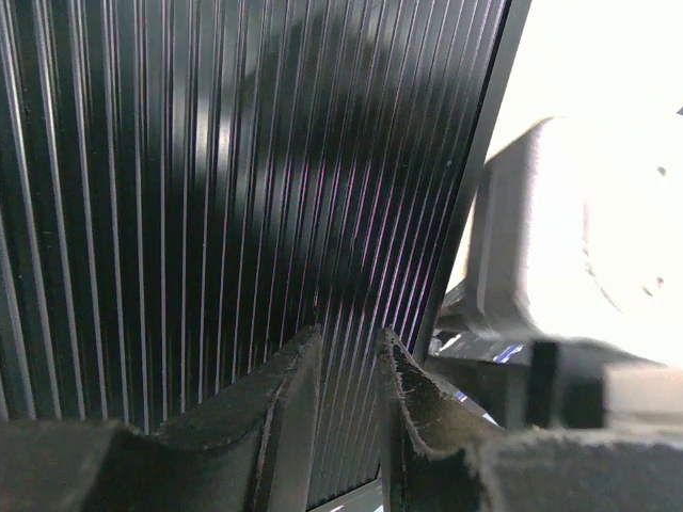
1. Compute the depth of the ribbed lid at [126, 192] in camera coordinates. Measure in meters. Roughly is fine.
0.13 m
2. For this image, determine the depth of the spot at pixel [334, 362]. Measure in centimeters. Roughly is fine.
19 cm
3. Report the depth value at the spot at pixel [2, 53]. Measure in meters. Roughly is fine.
0.11 m
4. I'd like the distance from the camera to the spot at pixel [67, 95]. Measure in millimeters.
114 mm
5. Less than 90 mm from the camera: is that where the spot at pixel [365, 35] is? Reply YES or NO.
NO
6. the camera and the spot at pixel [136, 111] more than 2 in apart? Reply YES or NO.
YES
